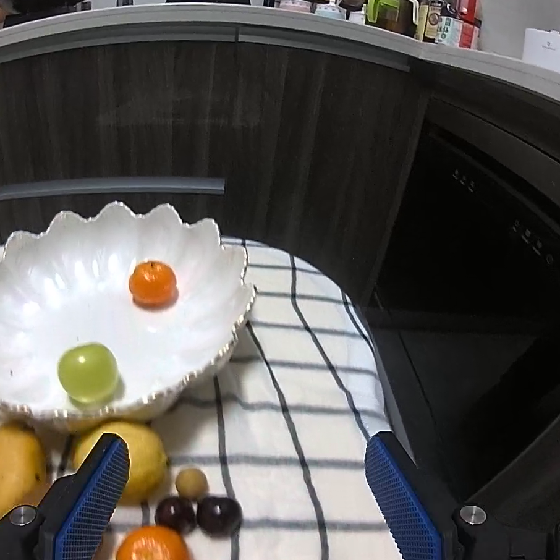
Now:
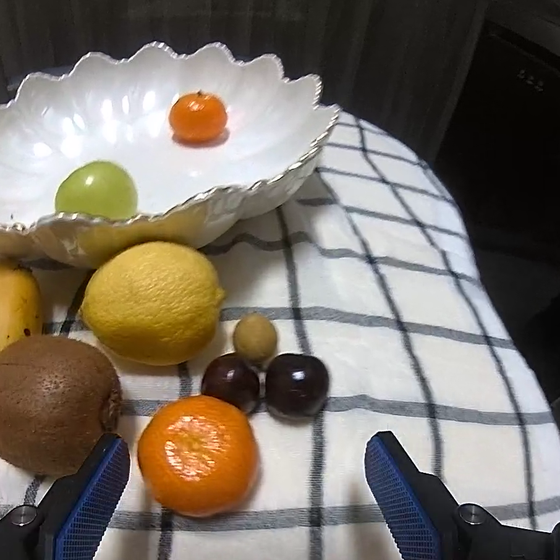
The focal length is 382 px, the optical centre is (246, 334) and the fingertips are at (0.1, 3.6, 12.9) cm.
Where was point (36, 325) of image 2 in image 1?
[42, 470]
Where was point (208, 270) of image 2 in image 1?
[155, 444]
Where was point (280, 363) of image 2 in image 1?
[206, 502]
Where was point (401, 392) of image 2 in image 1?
[298, 513]
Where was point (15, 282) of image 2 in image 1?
[25, 440]
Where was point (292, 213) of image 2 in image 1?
[224, 376]
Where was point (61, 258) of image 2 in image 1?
[57, 429]
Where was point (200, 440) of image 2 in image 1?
[153, 553]
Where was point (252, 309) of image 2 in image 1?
[191, 457]
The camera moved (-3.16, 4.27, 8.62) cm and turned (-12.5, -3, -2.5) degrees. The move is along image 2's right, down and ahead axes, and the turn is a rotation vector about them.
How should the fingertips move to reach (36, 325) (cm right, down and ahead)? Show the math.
Same point in image 1: (42, 470)
Lens distortion: too large to triangulate
Estimated depth ≈ 16.7 cm
Right of the camera ≈ -10.2 cm
Down from the camera ≈ -0.5 cm
Offset = (right, down, depth) - fingertips = (-10.2, -0.5, 16.7) - (0.1, 3.6, 12.9) = (-10.3, -4.1, 3.8) cm
Would closing now pinch that exact spot? no
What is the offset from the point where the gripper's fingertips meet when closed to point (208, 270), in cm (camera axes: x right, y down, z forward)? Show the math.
Same point in image 1: (155, 444)
Lens distortion: too large to triangulate
Estimated depth ≈ 16.0 cm
Right of the camera = (x - centre x) * depth / focal length = (208 - 246) * 16.0 / 382 = -1.6 cm
Down from the camera = (y - centre y) * depth / focal length = (270 - 334) * 16.0 / 382 = -2.7 cm
Offset = (right, down, depth) - fingertips = (-1.6, -2.7, 16.0) - (0.1, 3.6, 12.9) = (-1.7, -6.3, 3.1) cm
Would closing now pinch that exact spot? no
